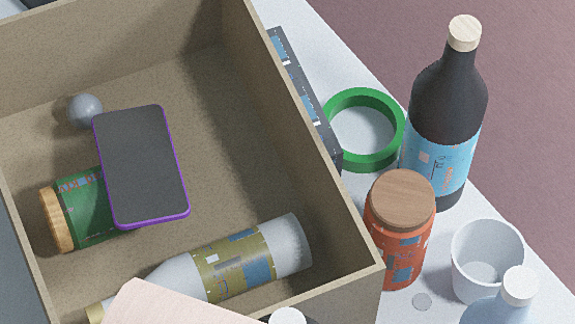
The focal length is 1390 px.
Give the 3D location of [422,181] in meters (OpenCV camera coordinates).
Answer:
(0.131, 0.019, 1.357)

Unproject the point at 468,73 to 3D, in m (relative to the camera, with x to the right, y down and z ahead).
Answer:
(0.171, -0.084, 1.310)

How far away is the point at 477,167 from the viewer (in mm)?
2349

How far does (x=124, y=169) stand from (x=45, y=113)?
178 millimetres

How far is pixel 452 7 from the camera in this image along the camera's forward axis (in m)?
2.507

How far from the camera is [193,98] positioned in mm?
1571

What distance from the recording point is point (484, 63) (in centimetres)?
245.0

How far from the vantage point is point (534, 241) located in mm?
2285

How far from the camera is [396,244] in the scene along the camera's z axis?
1362 mm

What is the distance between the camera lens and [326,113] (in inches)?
60.64

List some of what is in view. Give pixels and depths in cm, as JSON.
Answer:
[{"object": "cup", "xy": [484, 257], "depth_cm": 147.2}, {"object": "ball", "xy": [83, 110], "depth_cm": 151.7}]

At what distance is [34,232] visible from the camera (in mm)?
1487

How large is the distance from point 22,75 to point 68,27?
82mm
